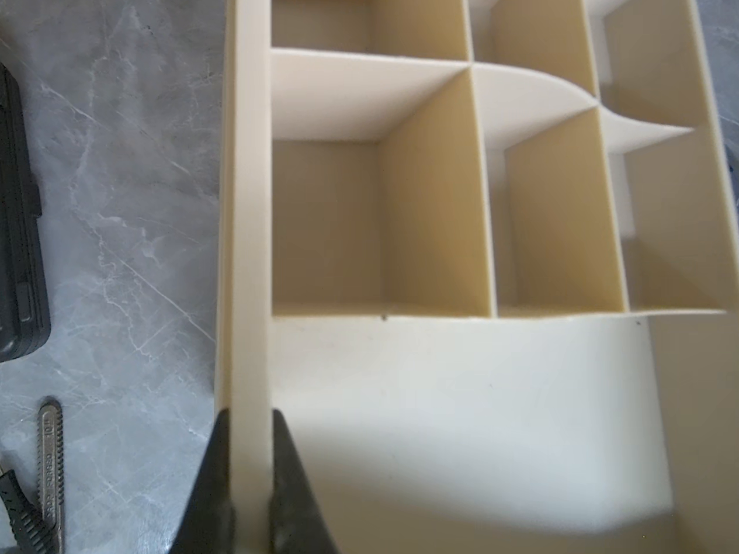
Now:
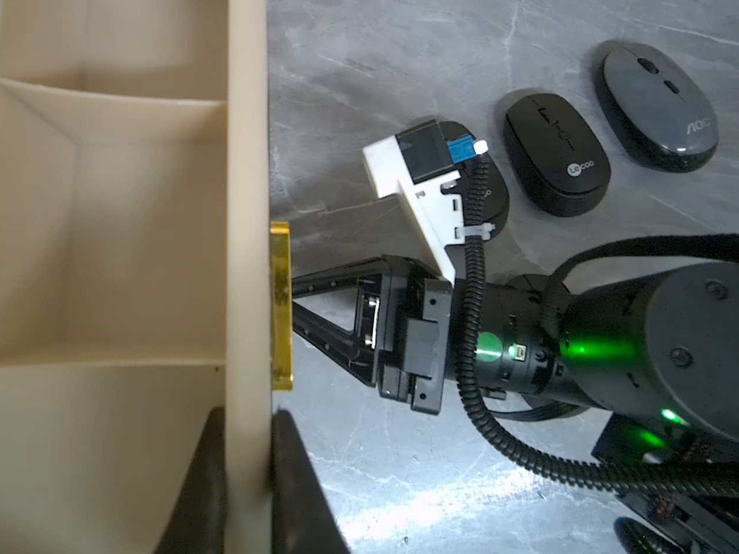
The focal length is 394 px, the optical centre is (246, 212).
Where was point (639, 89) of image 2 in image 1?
hidden
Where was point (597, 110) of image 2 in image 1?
hidden
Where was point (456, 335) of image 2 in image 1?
hidden
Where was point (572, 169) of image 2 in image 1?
hidden
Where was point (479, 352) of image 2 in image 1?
hidden
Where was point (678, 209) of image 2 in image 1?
hidden
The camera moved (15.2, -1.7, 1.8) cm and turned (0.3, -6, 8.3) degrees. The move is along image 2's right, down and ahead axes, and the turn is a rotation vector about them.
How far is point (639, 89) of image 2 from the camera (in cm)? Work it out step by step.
Same point in image 1: hidden, so can't triangulate
Depth ≈ 31.7 cm
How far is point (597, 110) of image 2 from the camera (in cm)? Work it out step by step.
Same point in image 1: hidden, so can't triangulate
Depth ≈ 34.3 cm
